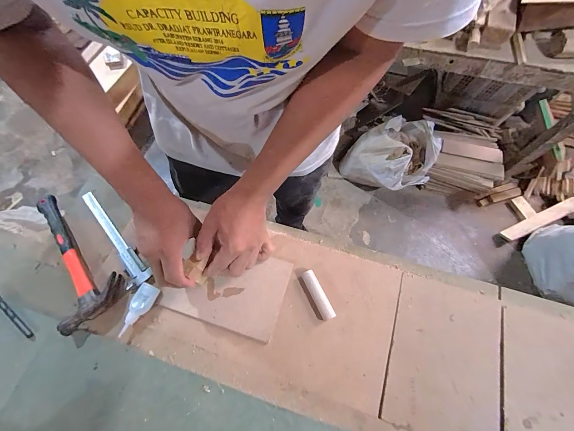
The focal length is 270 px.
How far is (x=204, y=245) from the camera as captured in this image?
377 mm

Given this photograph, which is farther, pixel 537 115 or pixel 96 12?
pixel 537 115

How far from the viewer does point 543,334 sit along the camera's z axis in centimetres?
38.7

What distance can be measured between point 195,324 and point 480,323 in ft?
1.425

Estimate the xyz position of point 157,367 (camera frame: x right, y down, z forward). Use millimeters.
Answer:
(-190, 223, 392)

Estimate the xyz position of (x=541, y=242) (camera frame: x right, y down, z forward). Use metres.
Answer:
(1.066, 0.111, 1.115)

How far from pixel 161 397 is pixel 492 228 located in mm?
1454

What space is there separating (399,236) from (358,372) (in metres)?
1.010

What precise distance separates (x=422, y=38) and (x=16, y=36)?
0.425 meters

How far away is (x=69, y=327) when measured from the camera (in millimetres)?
400

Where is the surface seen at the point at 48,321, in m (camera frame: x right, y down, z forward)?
(-0.378, 0.168, 0.424)

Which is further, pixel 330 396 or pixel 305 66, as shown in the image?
pixel 330 396

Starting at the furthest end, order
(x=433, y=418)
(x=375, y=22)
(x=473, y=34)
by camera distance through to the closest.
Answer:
1. (x=473, y=34)
2. (x=433, y=418)
3. (x=375, y=22)

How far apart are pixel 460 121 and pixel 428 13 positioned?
3.965ft

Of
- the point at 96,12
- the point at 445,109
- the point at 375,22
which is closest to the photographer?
the point at 96,12

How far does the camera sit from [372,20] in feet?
0.807

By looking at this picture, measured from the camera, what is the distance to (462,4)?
0.232m

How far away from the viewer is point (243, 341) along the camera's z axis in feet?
1.323

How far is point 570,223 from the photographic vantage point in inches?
48.60

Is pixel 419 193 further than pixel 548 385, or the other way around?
pixel 419 193

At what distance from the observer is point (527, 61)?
0.825 metres

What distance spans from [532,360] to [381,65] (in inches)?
17.73

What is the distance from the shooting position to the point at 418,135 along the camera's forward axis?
123.9 centimetres
